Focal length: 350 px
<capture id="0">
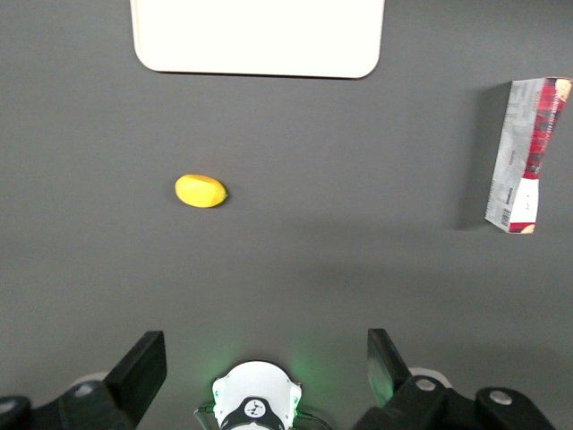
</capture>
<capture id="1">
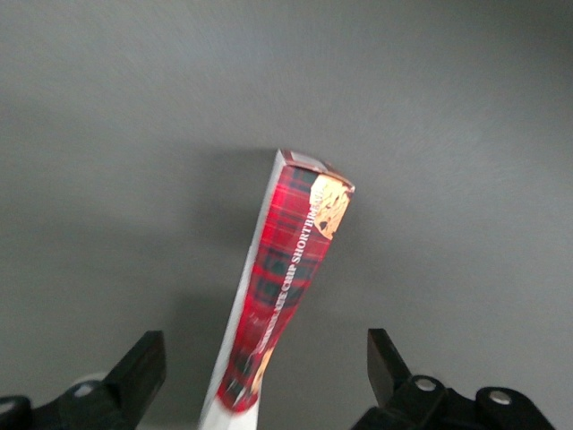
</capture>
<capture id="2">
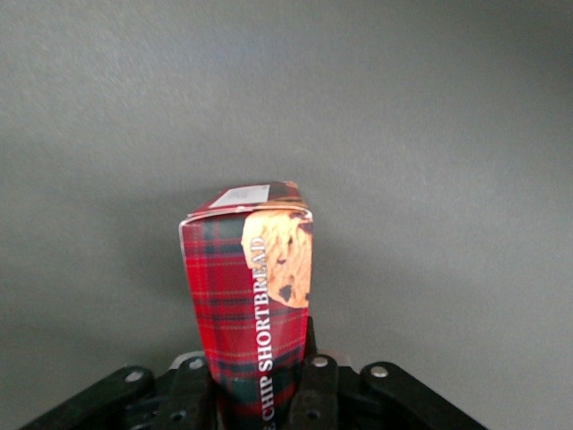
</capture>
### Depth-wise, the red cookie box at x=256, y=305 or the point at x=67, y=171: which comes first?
red cookie box at x=256, y=305

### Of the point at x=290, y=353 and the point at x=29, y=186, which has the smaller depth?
point at x=290, y=353

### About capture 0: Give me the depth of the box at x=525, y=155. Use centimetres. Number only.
54

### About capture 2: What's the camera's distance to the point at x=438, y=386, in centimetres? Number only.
21

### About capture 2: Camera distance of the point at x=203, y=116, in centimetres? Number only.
16

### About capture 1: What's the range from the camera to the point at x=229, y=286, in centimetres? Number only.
28

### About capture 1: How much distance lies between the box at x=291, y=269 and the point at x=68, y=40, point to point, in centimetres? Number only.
20

